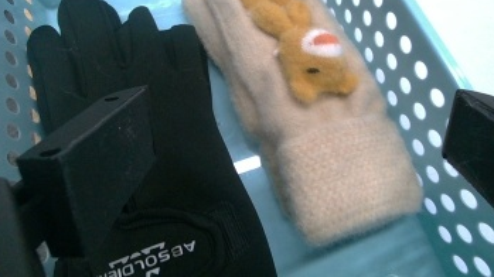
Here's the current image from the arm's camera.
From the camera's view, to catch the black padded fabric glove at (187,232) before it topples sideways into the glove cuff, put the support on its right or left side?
right
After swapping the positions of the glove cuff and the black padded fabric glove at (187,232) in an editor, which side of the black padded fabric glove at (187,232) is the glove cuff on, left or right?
left
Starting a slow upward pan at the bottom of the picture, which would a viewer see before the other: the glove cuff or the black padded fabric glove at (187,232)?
the black padded fabric glove
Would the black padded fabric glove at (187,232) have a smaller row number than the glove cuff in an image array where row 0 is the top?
no
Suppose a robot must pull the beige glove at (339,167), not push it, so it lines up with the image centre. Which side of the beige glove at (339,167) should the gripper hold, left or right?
left
